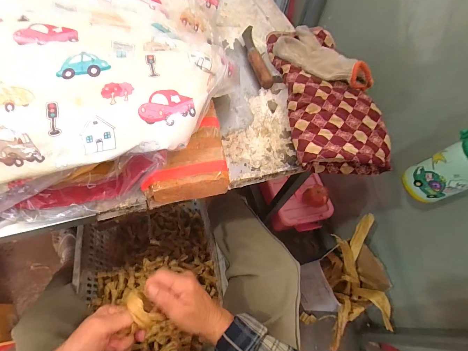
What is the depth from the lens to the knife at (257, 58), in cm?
51.9
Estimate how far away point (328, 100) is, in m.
0.421
